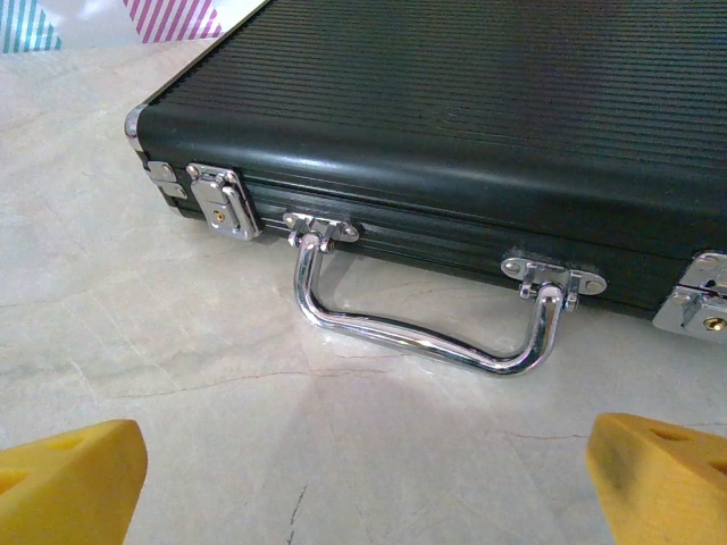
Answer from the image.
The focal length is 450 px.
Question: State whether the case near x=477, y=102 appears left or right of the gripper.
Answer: Right.

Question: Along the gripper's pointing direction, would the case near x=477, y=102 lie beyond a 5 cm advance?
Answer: Yes.

